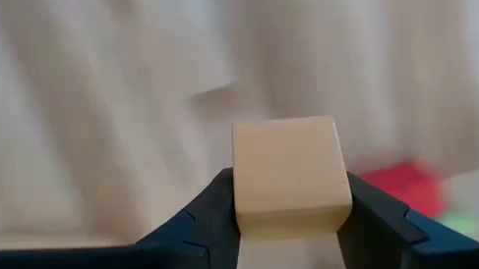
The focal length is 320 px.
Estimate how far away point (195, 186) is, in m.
0.233
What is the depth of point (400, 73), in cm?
21.9
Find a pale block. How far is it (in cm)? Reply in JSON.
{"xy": [291, 187], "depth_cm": 8.6}
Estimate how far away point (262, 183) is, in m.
0.086
